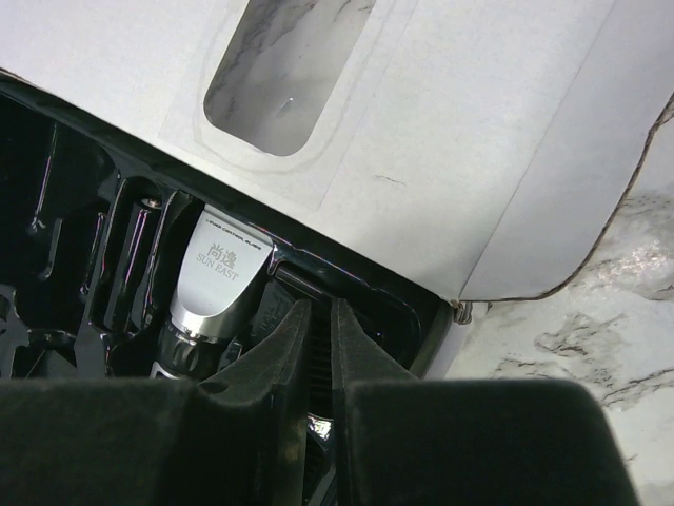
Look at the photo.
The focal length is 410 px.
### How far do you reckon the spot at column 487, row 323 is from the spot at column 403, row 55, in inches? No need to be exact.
Best guess: 5 inches.

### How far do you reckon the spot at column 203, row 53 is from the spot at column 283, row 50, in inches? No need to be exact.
Best guess: 2 inches.

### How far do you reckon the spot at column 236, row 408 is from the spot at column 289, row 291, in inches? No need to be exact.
Best guess: 5 inches.

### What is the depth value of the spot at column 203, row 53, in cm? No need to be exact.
16 centimetres, roughly.

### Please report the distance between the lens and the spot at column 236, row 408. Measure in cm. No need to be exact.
Roughly 4 centimetres from the viewpoint.

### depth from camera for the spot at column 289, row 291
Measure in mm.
Roughly 161 millimetres.

